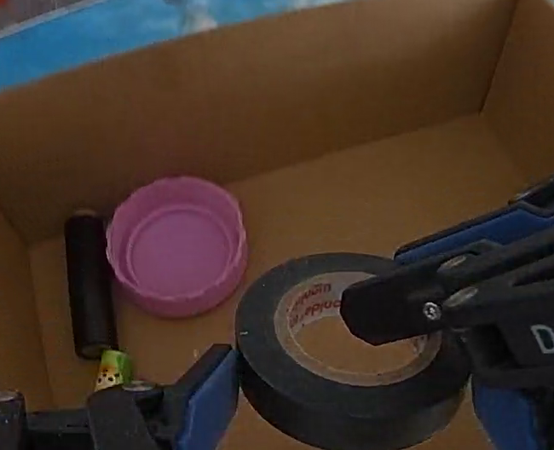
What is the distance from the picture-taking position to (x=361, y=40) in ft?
1.02

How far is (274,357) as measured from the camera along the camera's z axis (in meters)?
0.14

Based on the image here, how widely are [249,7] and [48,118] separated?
0.759ft

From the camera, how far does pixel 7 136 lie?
10.86 inches

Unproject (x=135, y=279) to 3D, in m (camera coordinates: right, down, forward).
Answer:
(-0.072, 0.028, 0.318)

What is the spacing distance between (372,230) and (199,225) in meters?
0.10

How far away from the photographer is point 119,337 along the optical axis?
0.31 meters

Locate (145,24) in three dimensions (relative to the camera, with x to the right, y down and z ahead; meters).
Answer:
(-0.100, -0.147, 0.450)

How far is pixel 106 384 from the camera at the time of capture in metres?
0.28

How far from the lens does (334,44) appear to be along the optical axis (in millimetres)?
308

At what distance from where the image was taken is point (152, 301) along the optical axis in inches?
12.08

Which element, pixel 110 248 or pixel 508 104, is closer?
pixel 110 248

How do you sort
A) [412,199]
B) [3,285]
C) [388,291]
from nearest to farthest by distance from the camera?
[388,291]
[3,285]
[412,199]

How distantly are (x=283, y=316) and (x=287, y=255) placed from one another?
0.19 metres

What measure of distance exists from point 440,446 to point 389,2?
217 mm

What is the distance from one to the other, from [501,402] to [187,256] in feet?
0.79

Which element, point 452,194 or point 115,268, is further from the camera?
point 452,194

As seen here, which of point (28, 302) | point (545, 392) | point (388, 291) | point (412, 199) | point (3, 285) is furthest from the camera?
point (412, 199)

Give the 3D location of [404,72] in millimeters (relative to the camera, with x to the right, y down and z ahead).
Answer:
(70, -84, 341)

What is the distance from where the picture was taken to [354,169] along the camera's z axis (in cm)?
37.1

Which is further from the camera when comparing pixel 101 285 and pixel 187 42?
pixel 101 285

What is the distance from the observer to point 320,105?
1.117 ft

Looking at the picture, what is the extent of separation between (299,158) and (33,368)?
0.620ft
